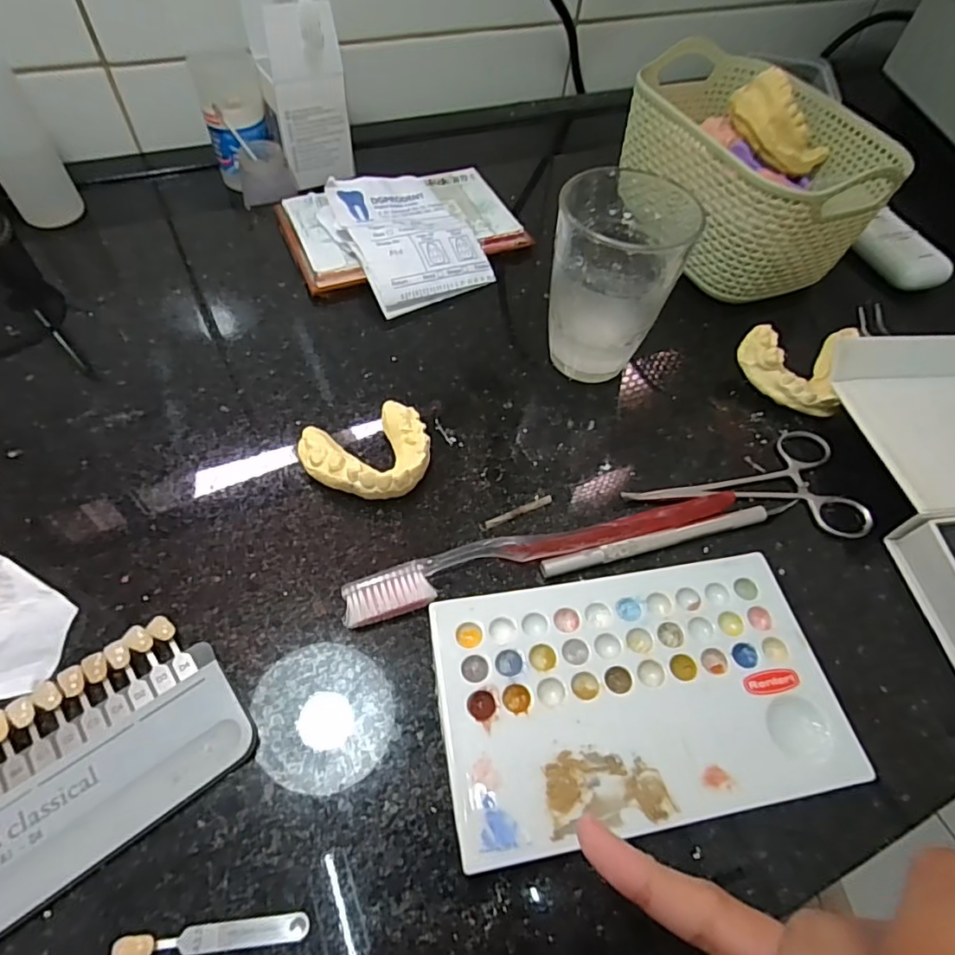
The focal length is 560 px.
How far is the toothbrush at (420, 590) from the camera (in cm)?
25.9
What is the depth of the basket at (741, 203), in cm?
37.9
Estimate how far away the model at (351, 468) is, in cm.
27.4
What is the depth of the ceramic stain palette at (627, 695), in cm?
22.3
